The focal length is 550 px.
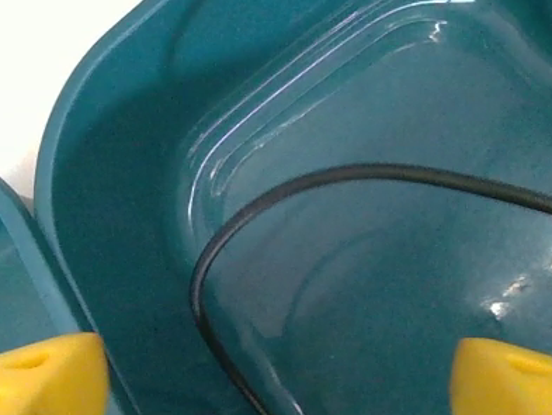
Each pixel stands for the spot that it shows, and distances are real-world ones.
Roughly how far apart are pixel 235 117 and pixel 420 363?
0.102m

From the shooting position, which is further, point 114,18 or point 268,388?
point 114,18

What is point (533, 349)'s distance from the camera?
0.550 ft

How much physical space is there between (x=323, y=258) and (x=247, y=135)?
0.050 metres

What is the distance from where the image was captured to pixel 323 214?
7.41 inches

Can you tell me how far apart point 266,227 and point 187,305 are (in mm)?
38

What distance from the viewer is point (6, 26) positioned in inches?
9.35

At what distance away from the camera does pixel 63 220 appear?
0.145 metres

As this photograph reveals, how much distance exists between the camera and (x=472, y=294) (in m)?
0.174

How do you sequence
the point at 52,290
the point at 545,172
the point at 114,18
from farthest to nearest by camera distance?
the point at 114,18, the point at 545,172, the point at 52,290

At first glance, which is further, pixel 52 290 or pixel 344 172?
pixel 344 172

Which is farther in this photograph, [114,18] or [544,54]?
[114,18]

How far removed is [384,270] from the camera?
0.181 metres

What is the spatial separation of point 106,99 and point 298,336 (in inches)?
3.80

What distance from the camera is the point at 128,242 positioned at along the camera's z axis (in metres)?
0.166

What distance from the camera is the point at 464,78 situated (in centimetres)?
18.1

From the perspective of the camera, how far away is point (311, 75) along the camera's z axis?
0.631ft

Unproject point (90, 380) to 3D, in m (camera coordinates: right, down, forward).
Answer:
(-0.030, 0.027, 0.090)

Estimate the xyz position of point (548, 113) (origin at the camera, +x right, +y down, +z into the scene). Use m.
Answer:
(0.086, -0.030, 0.173)

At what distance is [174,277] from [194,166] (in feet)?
0.132

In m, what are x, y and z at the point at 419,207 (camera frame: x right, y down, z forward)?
(0.047, 0.000, 0.181)

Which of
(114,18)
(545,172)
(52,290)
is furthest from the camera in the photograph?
(114,18)

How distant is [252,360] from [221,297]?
0.023m
